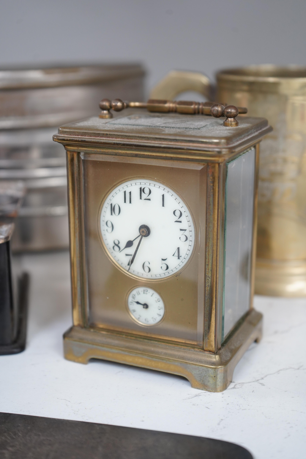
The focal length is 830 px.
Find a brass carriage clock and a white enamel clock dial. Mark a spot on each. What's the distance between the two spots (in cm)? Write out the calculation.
Brass carriage clock: pixel (163, 237), depth ≈ 40.0 cm
White enamel clock dial: pixel (147, 229), depth ≈ 40.2 cm
Gap in the image plane ≈ 0.9 cm
Depth gap = 40.2 - 40.0 = 0.2 cm
Straight-line distance = √(gap in the image plane² + depth gap²) = √(0.9² + 0.2²) = 0.9 cm
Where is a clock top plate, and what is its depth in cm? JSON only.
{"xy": [165, 130], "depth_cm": 38.4}
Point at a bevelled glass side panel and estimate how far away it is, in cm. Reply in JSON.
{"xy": [239, 239], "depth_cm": 41.9}
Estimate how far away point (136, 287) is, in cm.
41.4
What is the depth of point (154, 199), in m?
0.397
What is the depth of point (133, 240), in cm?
40.7
